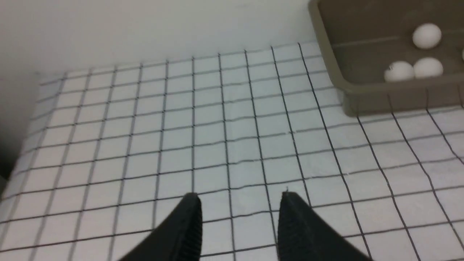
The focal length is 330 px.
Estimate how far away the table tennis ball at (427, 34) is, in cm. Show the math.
Actual span ≈ 4.1 cm
Endpoints: (427, 23), (427, 49)
Span in the image = 49 - 23 = 26 px
Distance = focal length × actual span / span in the image = 330 × 4.1 / 26 = 52.0 cm
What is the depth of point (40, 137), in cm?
51.7
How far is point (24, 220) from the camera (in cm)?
42.5
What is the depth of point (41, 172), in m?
0.473
